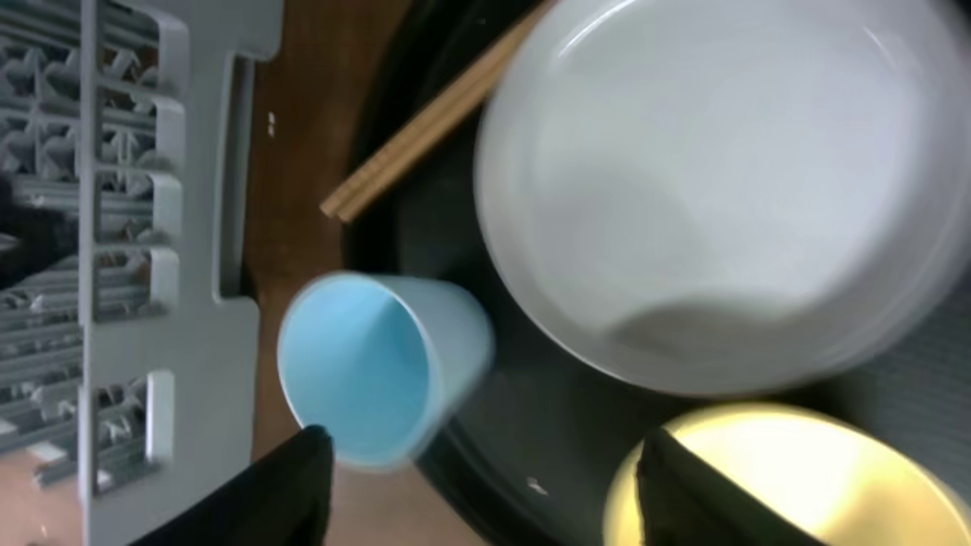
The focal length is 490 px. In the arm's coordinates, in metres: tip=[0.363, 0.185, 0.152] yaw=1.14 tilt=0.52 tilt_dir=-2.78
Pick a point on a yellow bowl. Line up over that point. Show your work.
Yellow bowl: pixel (854, 493)
Spot straight below the gripper: (603, 325)
Offset right in the picture ≈ 0.104 m
Offset up in the picture ≈ -0.062 m
Picture right, in the arm's axes = (cos(yaw), sin(yaw)) = (cos(1.14), sin(1.14)) = (0.418, 0.909)
Picture up, in the arm's axes = (-sin(yaw), cos(yaw)) = (-0.909, 0.418)
Move = offset right × picture right + offset up × picture up = 0.104 × (0.418, 0.909) + (-0.062) × (-0.909, 0.418) = (0.100, 0.069) m
New position = tip + move = (0.363, 0.185) + (0.100, 0.069) = (0.463, 0.254) m
Length of the move = √(0.100² + 0.069²) = 0.121 m
Lined up to begin with (within 0.02 m)? 0.121 ≥ 0.02, so no
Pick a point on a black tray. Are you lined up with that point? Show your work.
Black tray: pixel (524, 455)
Spot straight below the gripper: (603, 325)
Offset right in the picture ≈ -0.041 m
Offset up in the picture ≈ -0.075 m
Picture right, in the arm's axes = (cos(yaw), sin(yaw)) = (cos(1.14), sin(1.14)) = (0.418, 0.909)
Picture up, in the arm's axes = (-sin(yaw), cos(yaw)) = (-0.909, 0.418)
Move = offset right × picture right + offset up × picture up = -0.041 × (0.418, 0.909) + (-0.075) × (-0.909, 0.418) = (0.051, -0.069) m
New position = tip + move = (0.363, 0.185) + (0.051, -0.069) = (0.414, 0.116) m
Length of the move = √(0.051² + (-0.069)²) = 0.086 m
Lined up (within 0.02 m)? 0.086 ≥ 0.02, so no
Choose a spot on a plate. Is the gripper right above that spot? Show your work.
Plate: pixel (722, 166)
Spot straight below the gripper: (603, 325)
Offset right in the picture ≈ 0.049 m
Offset up in the picture ≈ 0.073 m
Picture right, in the arm's axes = (cos(yaw), sin(yaw)) = (cos(1.14), sin(1.14)) = (0.418, 0.909)
Picture up, in the arm's axes = (-sin(yaw), cos(yaw)) = (-0.909, 0.418)
Move = offset right × picture right + offset up × picture up = 0.049 × (0.418, 0.909) + 0.073 × (-0.909, 0.418) = (-0.046, 0.075) m
New position = tip + move = (0.363, 0.185) + (-0.046, 0.075) = (0.317, 0.260) m
Length of the move = √((-0.046)² + 0.075²) = 0.088 m
Lined up (within 0.02 m)? 0.088 ≥ 0.02, so no
